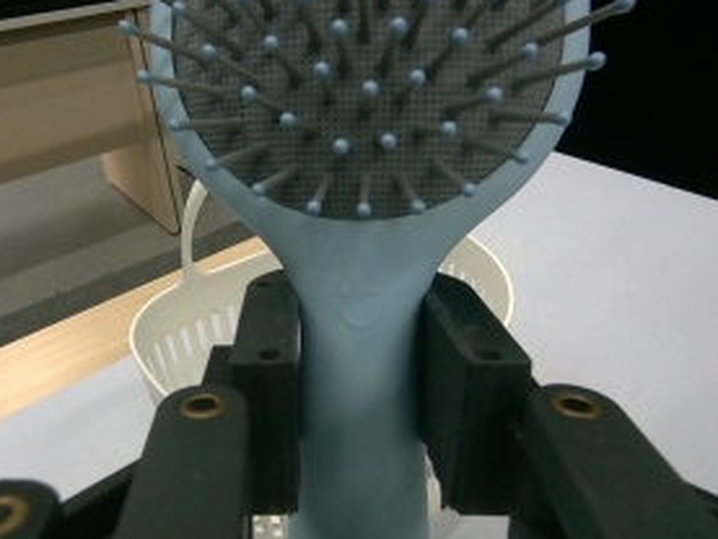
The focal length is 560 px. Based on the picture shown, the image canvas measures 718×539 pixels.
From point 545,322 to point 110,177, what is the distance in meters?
2.107

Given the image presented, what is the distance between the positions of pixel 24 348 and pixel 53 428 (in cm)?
11.4

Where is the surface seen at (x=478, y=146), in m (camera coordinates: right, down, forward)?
(0.017, -0.018, 0.086)

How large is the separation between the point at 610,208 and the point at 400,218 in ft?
1.559

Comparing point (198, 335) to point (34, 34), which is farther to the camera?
point (34, 34)

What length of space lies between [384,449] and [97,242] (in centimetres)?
194.5

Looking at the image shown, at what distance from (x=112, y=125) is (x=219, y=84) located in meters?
1.658

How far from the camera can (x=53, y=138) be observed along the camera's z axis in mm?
1445

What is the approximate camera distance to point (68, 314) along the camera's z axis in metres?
1.501

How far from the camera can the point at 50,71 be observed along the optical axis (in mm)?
1368

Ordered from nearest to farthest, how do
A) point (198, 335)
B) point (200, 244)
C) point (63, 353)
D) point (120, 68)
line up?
1. point (198, 335)
2. point (63, 353)
3. point (120, 68)
4. point (200, 244)

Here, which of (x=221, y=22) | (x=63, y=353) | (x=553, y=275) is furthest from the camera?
(x=553, y=275)

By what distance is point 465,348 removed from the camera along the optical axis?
80 mm

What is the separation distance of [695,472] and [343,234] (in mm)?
288

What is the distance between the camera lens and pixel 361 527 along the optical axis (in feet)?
0.297

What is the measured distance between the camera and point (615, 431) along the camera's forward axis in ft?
0.222

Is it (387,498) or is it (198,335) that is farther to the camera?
(198,335)

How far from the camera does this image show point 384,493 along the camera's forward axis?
91 millimetres

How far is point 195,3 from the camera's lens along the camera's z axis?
0.084 meters

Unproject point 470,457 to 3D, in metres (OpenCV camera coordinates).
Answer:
(0.015, 0.026, 0.079)

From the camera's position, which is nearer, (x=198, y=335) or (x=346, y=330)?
(x=346, y=330)

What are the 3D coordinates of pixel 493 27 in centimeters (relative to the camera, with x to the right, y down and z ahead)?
(1.9, -3.5, 8.4)

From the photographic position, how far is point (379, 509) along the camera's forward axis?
91mm
